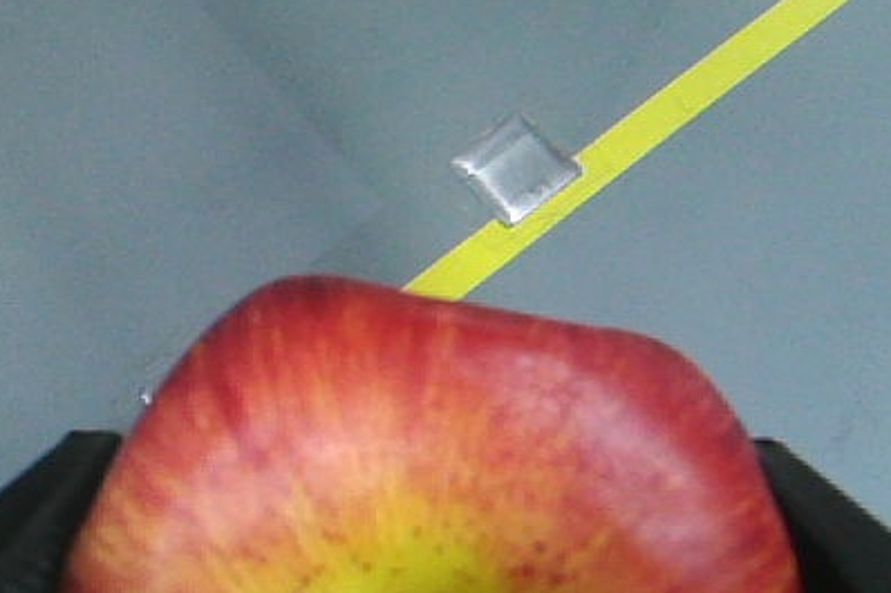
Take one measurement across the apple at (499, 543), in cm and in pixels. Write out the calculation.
True size ~ 6.2 cm
Edge pixels: (74, 543), (789, 543)
Size in pixels = 789 - 74 = 715 px
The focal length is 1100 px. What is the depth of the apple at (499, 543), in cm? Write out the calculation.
Distance from the camera = focal length * true size / size in pixels = 1100 * 6.2 / 715 = 9.5 cm
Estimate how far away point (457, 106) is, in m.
1.37
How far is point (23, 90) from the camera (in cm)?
145.4
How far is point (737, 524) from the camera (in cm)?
9.7
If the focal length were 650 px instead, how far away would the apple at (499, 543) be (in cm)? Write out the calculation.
Distance from the camera = focal length * true size / size in pixels = 650 * 6.2 / 715 = 5.6 cm
